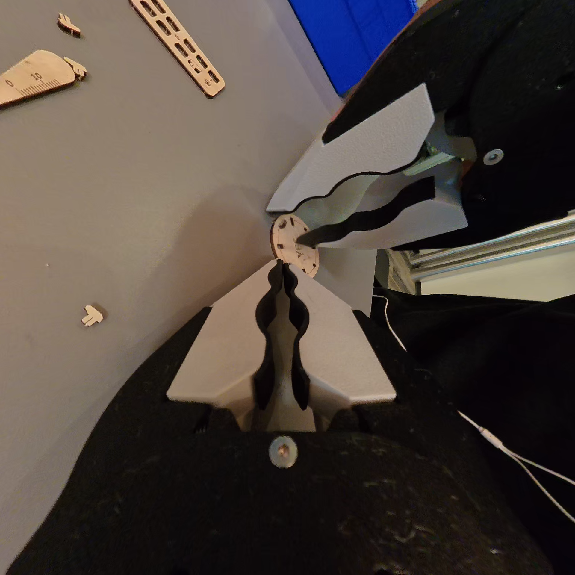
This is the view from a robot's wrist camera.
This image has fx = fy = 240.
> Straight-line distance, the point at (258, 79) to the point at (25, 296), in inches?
About 8.7in
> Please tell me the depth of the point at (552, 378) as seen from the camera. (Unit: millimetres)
About 183mm
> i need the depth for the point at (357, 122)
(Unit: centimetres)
About 9.5cm
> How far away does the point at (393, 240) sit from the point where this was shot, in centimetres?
About 13.9cm
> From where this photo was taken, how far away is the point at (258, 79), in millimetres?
About 199mm
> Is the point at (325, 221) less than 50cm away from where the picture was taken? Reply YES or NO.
YES
